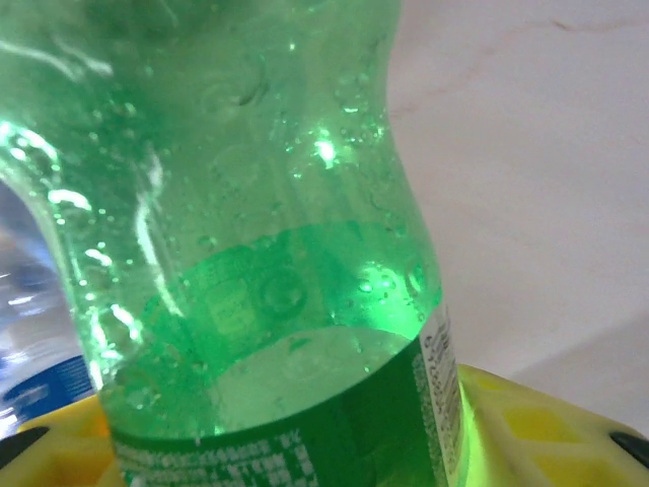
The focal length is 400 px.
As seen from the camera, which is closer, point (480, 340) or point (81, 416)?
point (81, 416)

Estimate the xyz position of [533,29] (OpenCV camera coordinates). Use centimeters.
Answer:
(12.7, -12.8, 23.6)

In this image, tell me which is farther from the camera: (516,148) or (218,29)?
(218,29)

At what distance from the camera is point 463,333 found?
0.788 ft

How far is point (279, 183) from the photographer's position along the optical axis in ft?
0.856

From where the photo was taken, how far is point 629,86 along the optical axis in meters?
0.223

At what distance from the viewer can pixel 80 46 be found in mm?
253

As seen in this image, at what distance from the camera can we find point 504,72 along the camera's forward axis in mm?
239

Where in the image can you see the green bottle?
(254, 254)

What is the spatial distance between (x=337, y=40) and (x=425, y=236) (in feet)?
0.459

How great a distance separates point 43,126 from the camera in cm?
24.8

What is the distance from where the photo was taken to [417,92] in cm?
25.1

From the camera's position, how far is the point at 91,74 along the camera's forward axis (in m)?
0.254

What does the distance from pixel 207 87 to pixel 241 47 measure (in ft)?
0.116

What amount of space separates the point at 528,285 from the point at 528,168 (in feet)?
0.226

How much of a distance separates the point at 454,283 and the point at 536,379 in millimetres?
72

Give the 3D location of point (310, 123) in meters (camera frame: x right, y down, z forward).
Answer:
(-0.008, -0.079, 0.262)

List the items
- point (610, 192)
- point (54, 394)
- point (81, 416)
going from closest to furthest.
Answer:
point (81, 416) → point (610, 192) → point (54, 394)
